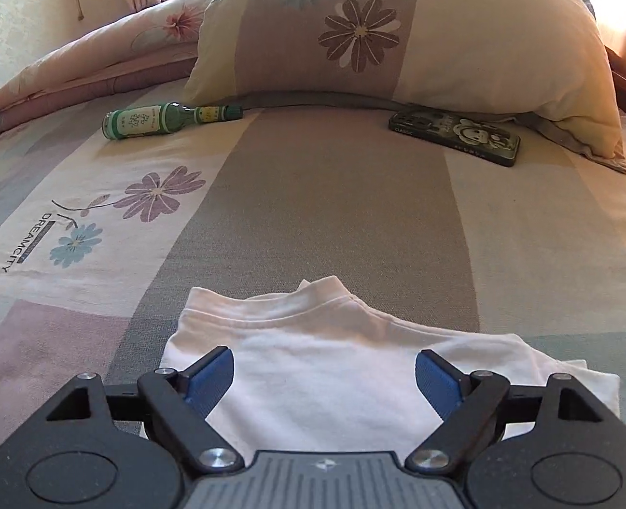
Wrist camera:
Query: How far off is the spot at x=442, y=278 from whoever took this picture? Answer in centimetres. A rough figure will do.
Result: Somewhere near 24 cm.
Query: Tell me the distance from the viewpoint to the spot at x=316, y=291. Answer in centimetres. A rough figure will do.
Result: Looks like 22 cm.
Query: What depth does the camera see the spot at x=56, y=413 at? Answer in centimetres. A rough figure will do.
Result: 6 cm, roughly.
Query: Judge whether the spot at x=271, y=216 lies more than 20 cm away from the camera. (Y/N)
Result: Y.
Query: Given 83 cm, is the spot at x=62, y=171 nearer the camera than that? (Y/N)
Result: Y.
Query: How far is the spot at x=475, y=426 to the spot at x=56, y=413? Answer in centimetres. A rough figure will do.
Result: Best guess: 9 cm.
